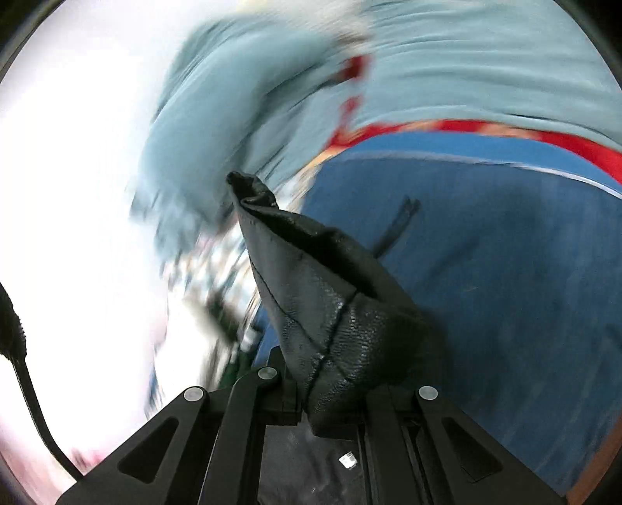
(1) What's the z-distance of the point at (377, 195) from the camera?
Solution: ~30.8 cm
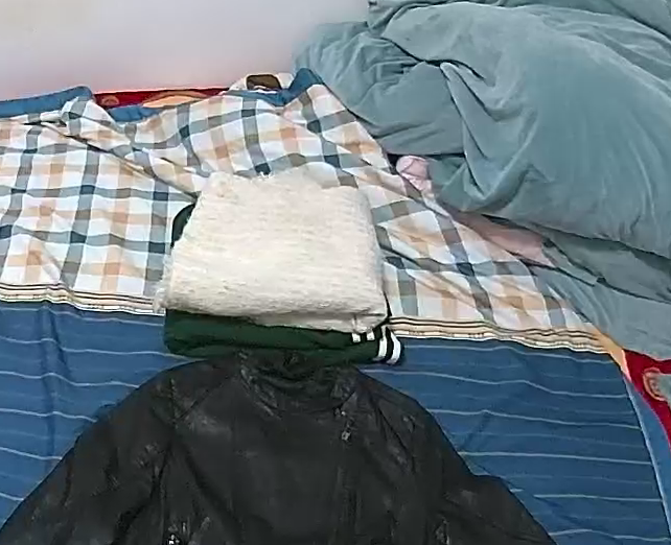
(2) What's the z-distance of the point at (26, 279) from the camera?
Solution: ~96.3 cm
